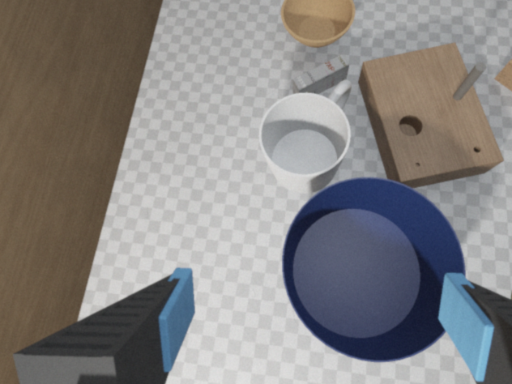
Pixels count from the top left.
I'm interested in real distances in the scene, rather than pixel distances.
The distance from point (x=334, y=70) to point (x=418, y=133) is 10.7 cm.
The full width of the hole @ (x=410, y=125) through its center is 2.2 cm.
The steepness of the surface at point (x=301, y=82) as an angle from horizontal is 1°.
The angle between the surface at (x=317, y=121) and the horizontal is 86°.
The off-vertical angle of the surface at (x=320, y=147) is 90°.
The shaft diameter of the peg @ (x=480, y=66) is 0.9 cm.
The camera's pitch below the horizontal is 73°.
